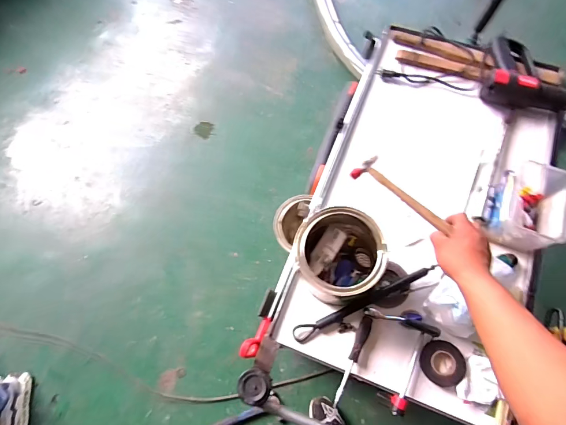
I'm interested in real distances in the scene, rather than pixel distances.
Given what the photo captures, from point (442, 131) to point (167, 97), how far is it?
1.388m

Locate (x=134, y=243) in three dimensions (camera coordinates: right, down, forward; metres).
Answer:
(-0.652, 0.139, 1.504)

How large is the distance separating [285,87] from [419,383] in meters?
1.435

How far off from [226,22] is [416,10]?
1.025 metres

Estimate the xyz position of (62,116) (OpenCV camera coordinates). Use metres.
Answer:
(-1.107, -0.483, 1.717)

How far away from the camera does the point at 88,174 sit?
1.603m

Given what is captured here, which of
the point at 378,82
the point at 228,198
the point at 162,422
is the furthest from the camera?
the point at 228,198

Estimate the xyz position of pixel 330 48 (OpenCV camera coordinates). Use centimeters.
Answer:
(24.1, -83.7, 174.8)

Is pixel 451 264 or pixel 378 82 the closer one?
pixel 451 264

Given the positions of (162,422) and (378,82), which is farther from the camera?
(162,422)

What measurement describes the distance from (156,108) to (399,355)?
5.175 ft

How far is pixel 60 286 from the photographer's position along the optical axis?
4.662 ft

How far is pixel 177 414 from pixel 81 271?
705mm

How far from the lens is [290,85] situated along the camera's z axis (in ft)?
5.597

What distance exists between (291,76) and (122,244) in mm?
1134

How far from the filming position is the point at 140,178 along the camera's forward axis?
1.601 m

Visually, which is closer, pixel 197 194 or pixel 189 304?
pixel 189 304

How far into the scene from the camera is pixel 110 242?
1505 millimetres

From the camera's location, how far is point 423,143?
33.44 inches

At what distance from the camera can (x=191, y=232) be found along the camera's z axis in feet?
4.946

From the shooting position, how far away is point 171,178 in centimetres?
159.4

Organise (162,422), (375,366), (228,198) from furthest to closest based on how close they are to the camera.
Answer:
1. (228,198)
2. (162,422)
3. (375,366)

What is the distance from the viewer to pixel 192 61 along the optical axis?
1.824m
